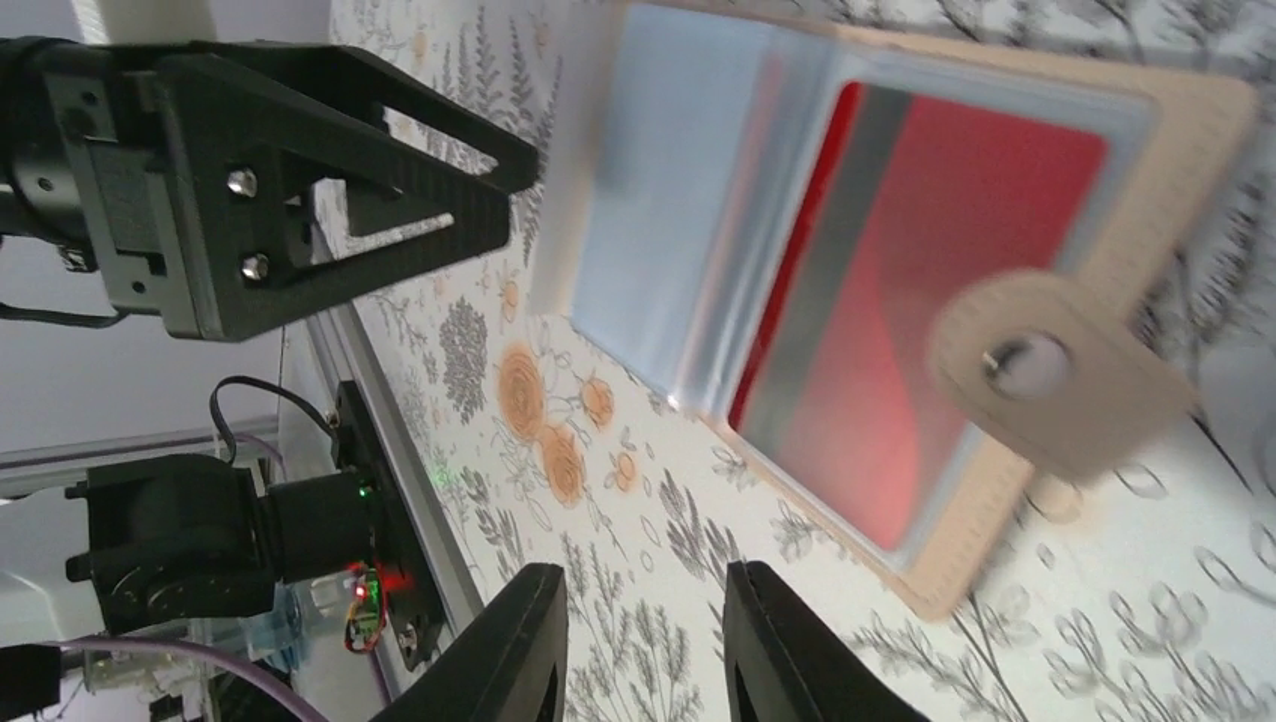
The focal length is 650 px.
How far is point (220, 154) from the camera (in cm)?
14.7
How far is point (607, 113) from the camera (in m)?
0.190
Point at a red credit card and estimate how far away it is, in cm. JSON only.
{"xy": [950, 184], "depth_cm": 12.0}
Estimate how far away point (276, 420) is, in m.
0.735
